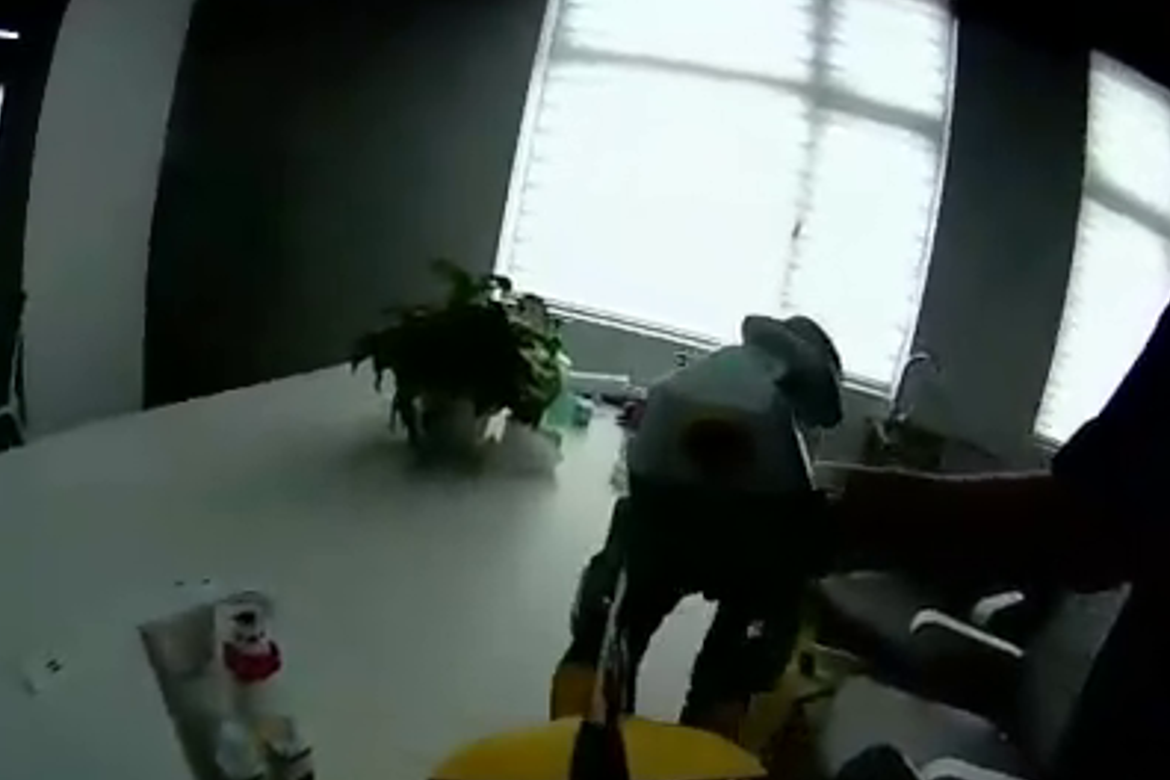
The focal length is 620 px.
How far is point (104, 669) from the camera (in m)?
0.451
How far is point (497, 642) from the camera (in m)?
0.666
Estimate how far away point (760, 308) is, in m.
2.405
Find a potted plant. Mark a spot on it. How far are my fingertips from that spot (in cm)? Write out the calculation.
Where the fingertips would meet: pixel (554, 677), depth ≈ 12.4 cm
Potted plant: pixel (474, 356), depth ≈ 111.5 cm
Ahead = object depth - fingertip depth = 111.5 - 12.4 = 99.1 cm
Right of the fingertips ≈ -16.4 cm
Down from the fingertips ≈ -19.7 cm
Total distance = √(ahead² + right² + down²) = √(99.1² + (-16.4)² + (-19.7)²) = 102.4 cm
